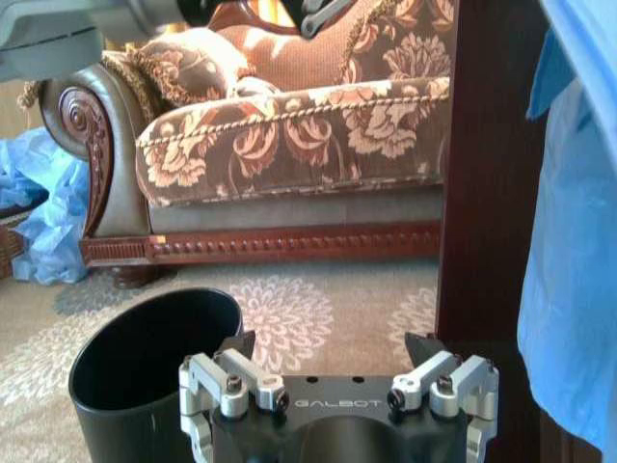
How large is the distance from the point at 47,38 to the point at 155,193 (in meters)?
0.818

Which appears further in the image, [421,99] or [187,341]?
[421,99]

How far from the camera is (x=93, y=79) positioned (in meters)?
0.955

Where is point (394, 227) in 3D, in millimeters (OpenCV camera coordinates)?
(265, -25, 989)

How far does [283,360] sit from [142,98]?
2.543 feet

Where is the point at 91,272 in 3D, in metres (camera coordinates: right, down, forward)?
(-0.897, 0.107, 1.272)

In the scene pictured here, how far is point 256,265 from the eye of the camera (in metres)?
1.209

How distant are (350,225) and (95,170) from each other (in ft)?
2.755

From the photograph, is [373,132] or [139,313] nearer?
[139,313]

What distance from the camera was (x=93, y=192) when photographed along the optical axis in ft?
3.416

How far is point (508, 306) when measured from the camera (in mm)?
628

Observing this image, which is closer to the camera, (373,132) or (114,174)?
(373,132)

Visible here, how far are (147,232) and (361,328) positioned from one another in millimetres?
758

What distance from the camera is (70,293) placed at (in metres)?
1.162

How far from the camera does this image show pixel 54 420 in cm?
69.9

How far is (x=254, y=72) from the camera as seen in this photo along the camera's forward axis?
5.414 ft

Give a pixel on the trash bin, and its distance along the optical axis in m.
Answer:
(145, 362), 0.510 m

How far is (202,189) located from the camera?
36.69 inches
